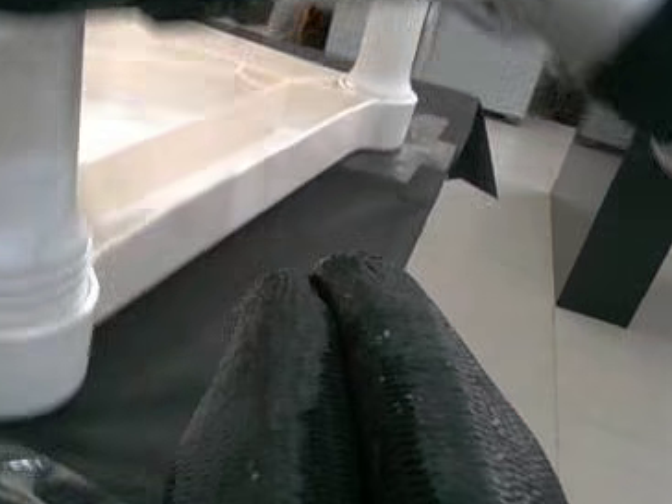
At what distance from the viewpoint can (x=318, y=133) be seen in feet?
1.40

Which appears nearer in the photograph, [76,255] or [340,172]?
[76,255]

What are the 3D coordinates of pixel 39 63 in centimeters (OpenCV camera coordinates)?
(-7.9, -5.0, 19.0)

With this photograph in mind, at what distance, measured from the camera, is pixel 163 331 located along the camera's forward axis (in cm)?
26.8

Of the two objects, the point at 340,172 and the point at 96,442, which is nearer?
the point at 96,442

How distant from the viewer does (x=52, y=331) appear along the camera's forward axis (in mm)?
215

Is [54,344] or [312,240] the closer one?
[54,344]

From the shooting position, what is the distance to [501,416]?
0.07 metres

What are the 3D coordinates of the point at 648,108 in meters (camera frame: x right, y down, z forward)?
(0.096, -0.045, 0.238)

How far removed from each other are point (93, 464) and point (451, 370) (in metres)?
0.16

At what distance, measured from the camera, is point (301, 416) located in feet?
0.22

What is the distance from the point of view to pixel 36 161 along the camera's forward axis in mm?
202

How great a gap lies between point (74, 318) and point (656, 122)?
0.19 meters

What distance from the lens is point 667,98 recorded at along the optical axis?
23.3 centimetres

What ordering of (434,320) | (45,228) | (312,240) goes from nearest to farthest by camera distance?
(434,320) → (45,228) → (312,240)

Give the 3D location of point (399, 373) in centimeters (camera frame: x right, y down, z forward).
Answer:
(0.6, 1.1, 6.9)

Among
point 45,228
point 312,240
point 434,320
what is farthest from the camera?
point 312,240

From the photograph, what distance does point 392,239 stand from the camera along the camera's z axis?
391mm

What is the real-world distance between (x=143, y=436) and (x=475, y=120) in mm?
462

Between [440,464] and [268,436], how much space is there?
14mm

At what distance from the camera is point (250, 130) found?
0.41 metres

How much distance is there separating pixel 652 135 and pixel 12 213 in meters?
0.20
